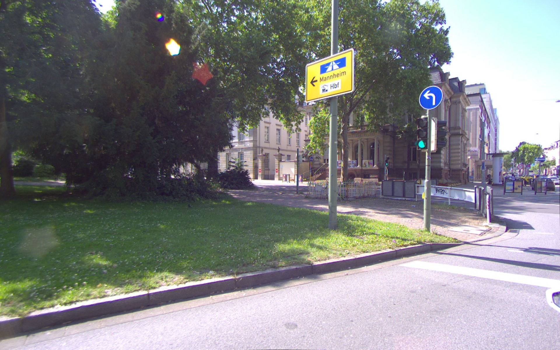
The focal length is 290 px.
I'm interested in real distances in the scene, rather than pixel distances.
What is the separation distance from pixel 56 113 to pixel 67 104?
217cm

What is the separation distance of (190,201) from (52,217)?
4981 millimetres

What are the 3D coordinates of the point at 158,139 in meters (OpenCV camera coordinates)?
(-4.68, -1.38, 10.91)

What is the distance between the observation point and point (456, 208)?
1203cm

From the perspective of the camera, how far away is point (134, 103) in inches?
372

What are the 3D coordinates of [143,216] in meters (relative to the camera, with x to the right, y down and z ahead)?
(-3.75, 1.03, 7.77)

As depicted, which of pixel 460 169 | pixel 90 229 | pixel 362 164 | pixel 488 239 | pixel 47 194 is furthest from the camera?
pixel 460 169

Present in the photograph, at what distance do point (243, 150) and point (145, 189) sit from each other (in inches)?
1545

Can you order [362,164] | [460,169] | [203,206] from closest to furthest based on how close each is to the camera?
[203,206] → [362,164] → [460,169]

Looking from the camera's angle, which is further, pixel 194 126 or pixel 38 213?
pixel 194 126

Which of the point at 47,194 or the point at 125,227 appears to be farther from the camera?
the point at 47,194

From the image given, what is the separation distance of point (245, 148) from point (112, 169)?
40.0 m

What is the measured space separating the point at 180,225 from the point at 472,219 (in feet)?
31.5

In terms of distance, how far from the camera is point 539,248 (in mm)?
6384

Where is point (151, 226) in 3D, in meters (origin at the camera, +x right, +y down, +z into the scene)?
(-3.05, 1.10, 6.69)

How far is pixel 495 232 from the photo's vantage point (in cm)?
838

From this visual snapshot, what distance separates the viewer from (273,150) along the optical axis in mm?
54266

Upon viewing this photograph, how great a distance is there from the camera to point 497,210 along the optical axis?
12.3 meters

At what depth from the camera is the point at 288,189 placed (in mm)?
21490

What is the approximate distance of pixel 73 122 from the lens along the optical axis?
8.05 meters

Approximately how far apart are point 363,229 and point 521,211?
366 inches

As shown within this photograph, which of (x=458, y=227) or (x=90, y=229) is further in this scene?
(x=458, y=227)

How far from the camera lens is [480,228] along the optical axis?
28.5ft
